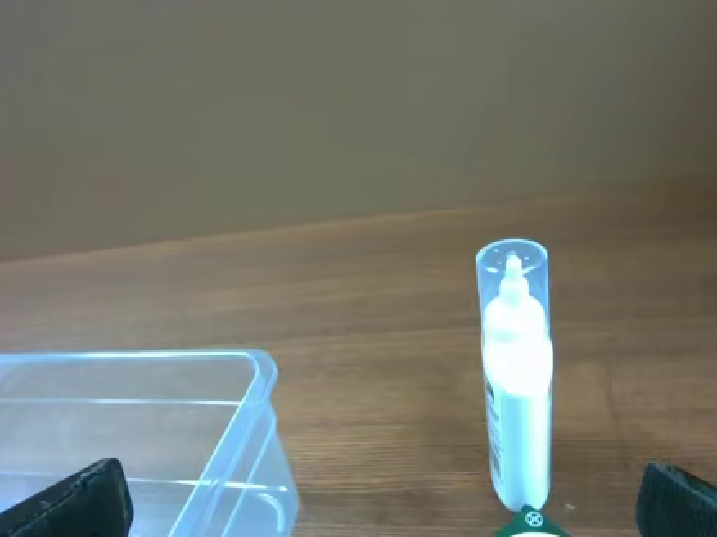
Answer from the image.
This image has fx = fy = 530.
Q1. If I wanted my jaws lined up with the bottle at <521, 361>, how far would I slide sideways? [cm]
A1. right by 4.9 cm

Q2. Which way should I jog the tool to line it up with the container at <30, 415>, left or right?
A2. left

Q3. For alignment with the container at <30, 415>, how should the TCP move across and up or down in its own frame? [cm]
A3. left by 22.1 cm and down by 12.6 cm

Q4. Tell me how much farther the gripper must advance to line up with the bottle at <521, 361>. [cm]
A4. 11.3 cm

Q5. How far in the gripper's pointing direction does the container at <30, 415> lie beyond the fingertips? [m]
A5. 0.183 m

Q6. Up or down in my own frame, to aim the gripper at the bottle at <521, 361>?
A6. down

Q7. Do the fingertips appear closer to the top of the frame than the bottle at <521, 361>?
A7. no

